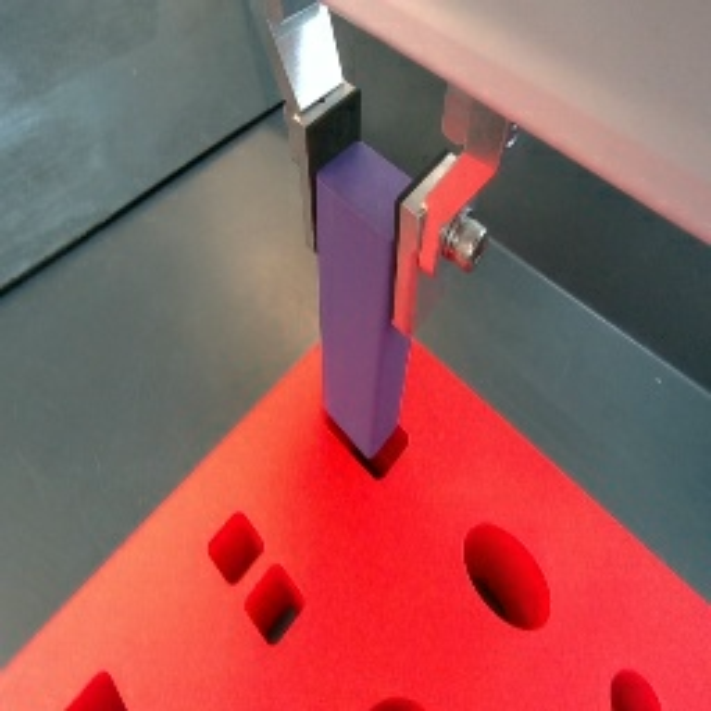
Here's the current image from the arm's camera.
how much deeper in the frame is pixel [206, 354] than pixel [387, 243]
about 16.6 centimeters
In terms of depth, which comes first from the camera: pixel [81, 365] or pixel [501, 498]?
pixel [501, 498]
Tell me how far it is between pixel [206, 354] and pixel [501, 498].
about 19.5 centimeters
